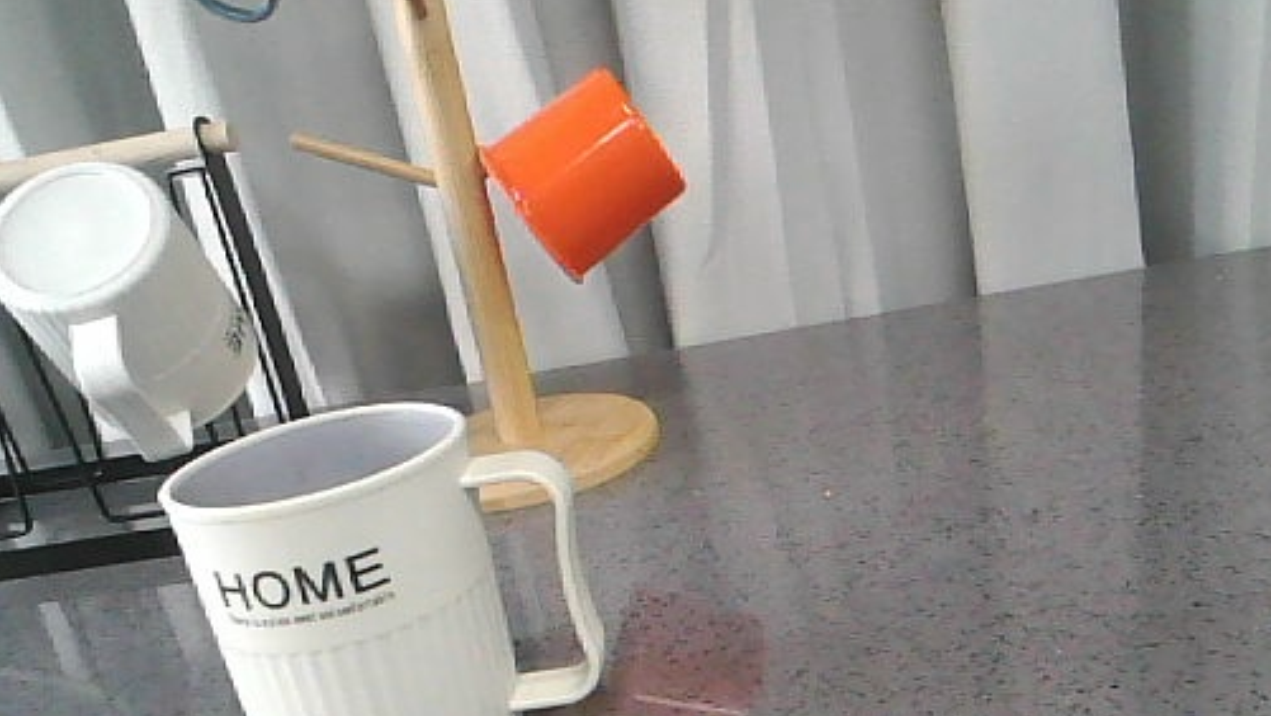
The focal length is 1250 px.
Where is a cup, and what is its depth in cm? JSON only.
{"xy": [364, 605], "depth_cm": 32.3}
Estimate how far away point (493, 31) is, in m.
0.685
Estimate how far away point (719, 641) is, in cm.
41.0
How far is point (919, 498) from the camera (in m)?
0.488
